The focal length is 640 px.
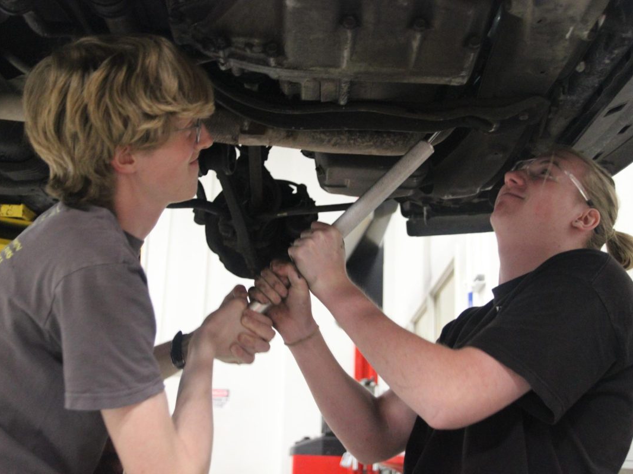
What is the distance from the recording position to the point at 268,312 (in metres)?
1.28

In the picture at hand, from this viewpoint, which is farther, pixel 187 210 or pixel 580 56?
pixel 187 210

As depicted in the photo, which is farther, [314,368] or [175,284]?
[175,284]

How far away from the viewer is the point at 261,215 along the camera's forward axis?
145 cm

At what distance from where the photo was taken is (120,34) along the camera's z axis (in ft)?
2.98

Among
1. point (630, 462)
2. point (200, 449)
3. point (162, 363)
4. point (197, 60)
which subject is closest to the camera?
point (200, 449)

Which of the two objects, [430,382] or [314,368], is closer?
[430,382]

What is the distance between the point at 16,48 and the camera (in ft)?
3.47

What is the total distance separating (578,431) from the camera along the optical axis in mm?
980

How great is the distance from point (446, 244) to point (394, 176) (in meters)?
2.86

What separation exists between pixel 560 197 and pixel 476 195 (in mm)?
316

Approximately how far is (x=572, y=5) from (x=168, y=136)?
575mm

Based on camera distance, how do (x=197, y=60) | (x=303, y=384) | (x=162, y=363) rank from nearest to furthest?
(x=197, y=60)
(x=162, y=363)
(x=303, y=384)

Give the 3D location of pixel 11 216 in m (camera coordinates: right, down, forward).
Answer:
(-0.73, -0.05, 1.51)

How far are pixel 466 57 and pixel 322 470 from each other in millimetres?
2651

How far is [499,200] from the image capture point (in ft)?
4.30

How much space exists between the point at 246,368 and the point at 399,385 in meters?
3.79

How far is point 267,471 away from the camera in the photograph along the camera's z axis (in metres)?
4.32

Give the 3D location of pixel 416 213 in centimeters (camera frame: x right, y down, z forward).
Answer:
(25, -6, 163)

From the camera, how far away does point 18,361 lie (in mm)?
767

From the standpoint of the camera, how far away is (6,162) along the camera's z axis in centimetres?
130

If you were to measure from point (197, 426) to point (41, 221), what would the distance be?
0.34 meters

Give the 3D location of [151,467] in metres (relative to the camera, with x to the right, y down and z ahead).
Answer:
(-0.19, 0.26, 0.72)
